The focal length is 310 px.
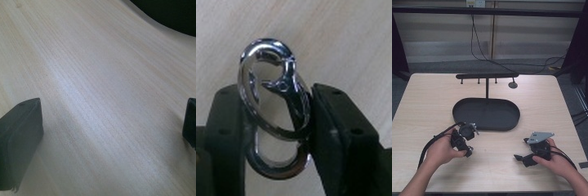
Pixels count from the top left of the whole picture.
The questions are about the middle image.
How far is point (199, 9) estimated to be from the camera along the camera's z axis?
116mm

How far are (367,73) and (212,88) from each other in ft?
0.213

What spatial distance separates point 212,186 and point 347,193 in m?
0.035

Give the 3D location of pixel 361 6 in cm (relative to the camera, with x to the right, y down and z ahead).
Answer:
(2.7, -3.8, 13.2)

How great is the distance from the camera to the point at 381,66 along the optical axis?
0.451 ft

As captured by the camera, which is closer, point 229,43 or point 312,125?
point 312,125

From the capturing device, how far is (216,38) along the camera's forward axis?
119 mm

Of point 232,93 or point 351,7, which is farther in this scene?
point 351,7

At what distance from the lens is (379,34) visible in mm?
136

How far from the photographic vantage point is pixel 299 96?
3.78 inches

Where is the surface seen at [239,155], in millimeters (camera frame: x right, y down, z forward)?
(-13, 14, 74)

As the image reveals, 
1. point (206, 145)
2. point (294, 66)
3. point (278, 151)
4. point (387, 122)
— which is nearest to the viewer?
point (206, 145)

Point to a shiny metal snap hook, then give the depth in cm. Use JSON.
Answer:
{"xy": [275, 107], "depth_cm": 11.2}

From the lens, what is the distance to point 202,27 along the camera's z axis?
11.8 cm

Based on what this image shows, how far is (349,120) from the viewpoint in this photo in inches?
3.24

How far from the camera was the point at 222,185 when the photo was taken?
73 mm

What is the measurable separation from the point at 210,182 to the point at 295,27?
8.1 centimetres

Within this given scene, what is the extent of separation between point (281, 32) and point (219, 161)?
68 mm
